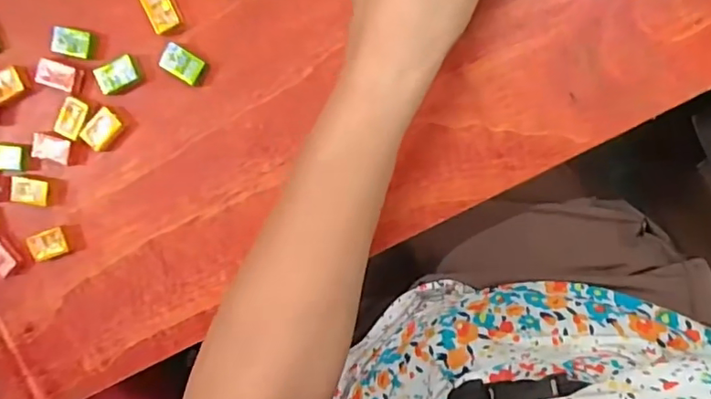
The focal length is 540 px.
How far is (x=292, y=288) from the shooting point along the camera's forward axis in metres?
0.247

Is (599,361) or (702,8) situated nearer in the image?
(702,8)

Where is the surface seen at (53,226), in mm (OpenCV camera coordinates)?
(-189, 15, 367)

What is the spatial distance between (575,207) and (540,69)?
12.2cm

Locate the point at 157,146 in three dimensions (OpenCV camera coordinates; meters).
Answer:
(-0.120, -0.034, 0.345)

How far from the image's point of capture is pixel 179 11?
0.329 m

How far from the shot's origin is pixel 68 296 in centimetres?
37.8

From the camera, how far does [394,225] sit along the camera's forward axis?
0.318 metres

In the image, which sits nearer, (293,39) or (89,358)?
(293,39)

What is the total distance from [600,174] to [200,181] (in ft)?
2.534

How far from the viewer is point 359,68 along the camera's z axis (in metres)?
0.223

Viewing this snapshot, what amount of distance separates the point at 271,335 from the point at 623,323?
0.216 meters

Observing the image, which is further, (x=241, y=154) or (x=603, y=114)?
(x=241, y=154)

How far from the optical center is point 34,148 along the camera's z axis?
359 millimetres

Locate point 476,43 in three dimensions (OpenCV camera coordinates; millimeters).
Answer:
(69, -88, 290)

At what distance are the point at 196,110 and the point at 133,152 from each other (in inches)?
1.99

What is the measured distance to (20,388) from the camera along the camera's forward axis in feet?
1.292

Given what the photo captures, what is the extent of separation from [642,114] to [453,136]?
0.347ft

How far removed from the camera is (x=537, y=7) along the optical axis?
0.280m

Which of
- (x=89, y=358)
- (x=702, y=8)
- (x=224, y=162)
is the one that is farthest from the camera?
(x=89, y=358)

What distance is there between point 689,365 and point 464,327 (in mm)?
132

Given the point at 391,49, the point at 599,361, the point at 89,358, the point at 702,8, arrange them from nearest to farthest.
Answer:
1. the point at 391,49
2. the point at 702,8
3. the point at 599,361
4. the point at 89,358

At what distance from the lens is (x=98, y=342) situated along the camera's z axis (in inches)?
14.82
